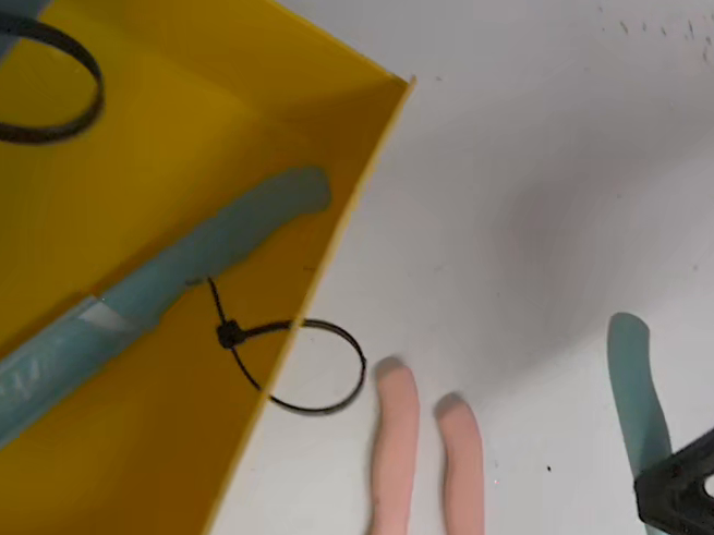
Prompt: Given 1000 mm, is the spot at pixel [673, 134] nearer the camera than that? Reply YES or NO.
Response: YES

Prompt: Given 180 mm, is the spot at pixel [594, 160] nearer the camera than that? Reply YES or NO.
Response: NO

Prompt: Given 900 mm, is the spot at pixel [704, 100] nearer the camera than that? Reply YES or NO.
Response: YES

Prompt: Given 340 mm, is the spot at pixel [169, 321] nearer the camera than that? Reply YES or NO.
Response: YES

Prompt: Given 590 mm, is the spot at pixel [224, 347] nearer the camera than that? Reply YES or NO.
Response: YES

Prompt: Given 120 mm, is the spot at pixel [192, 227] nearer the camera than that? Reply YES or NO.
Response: NO

